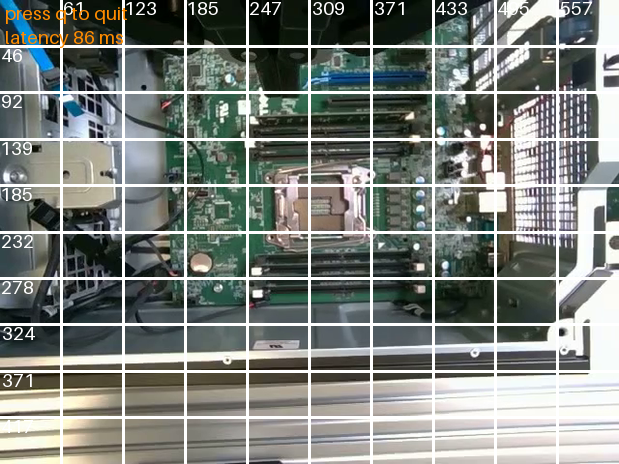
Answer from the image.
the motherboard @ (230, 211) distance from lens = 35.6 centimeters
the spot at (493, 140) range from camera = 33.9 centimeters
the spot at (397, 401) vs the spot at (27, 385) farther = The spot at (397, 401)
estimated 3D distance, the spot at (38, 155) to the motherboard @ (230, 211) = 15.3 centimeters
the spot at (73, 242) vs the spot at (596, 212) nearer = The spot at (596, 212)
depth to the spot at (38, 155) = 27.3 centimeters
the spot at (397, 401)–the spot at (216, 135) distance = 31.7 centimeters
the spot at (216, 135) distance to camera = 35.3 centimeters
